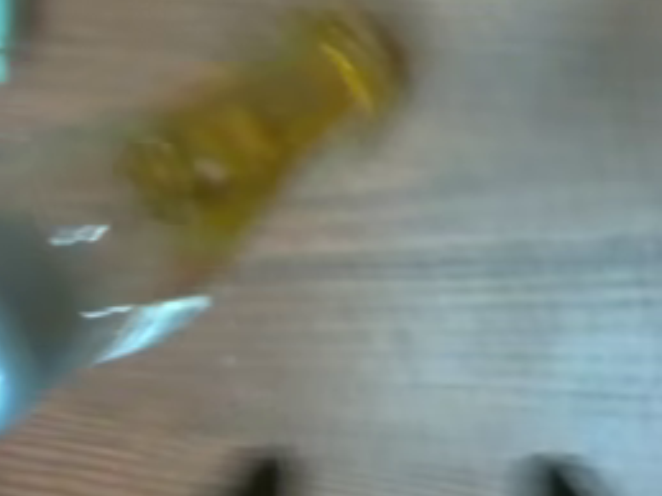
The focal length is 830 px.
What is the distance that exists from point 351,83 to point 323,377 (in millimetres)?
123

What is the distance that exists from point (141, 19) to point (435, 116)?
0.105 m

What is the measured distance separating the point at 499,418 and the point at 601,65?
13.3 cm

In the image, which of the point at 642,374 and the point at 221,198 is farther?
the point at 642,374

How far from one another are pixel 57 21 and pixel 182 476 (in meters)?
0.192

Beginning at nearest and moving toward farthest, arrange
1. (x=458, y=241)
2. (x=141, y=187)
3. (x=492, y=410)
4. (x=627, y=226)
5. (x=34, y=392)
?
1. (x=34, y=392)
2. (x=141, y=187)
3. (x=627, y=226)
4. (x=458, y=241)
5. (x=492, y=410)

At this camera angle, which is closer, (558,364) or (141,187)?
(141,187)

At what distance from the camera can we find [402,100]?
26.0cm

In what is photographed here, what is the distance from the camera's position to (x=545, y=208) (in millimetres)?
258

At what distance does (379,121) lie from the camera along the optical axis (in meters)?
0.263

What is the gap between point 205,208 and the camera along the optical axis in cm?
16.3

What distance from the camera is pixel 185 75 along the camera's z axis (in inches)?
11.20

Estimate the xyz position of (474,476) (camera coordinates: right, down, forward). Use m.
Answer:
(0.054, 0.085, 0.313)

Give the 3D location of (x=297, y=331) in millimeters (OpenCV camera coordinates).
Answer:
(-11, 30, 314)

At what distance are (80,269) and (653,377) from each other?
201 millimetres

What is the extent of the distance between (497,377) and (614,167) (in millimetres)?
88

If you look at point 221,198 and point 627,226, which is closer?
point 221,198

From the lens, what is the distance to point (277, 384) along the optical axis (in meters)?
0.328

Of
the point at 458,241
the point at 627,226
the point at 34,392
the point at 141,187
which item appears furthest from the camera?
the point at 458,241

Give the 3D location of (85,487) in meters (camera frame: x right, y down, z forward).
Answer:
(-0.107, 0.105, 0.392)

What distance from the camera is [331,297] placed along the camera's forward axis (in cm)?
30.2

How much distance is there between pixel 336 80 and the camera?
238 millimetres

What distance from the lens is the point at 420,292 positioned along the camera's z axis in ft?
0.944
